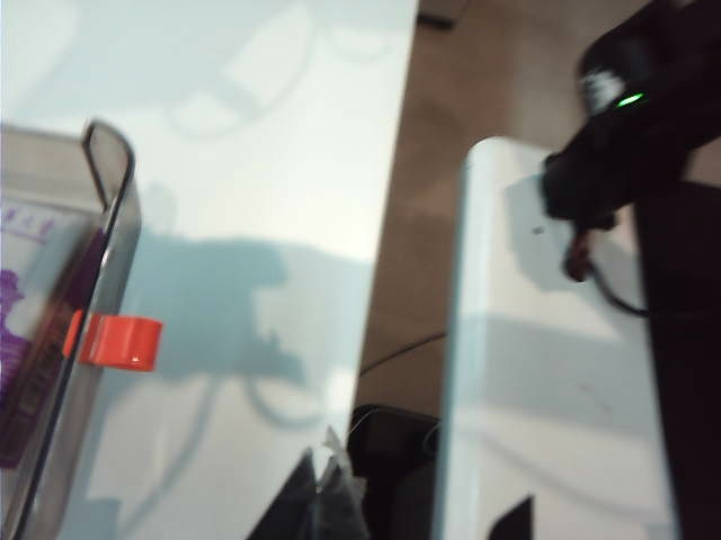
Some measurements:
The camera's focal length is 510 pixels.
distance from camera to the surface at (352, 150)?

The camera is 0.37 metres from the surface at (352, 150).

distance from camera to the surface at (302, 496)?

The camera is 0.08 metres from the surface at (302, 496).

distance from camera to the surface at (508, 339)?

The camera is 0.33 metres from the surface at (508, 339).

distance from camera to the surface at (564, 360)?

The camera is 0.33 metres from the surface at (564, 360).

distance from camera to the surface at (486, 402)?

The camera is 0.31 metres from the surface at (486, 402).

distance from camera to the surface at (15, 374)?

The camera is 0.25 metres from the surface at (15, 374).

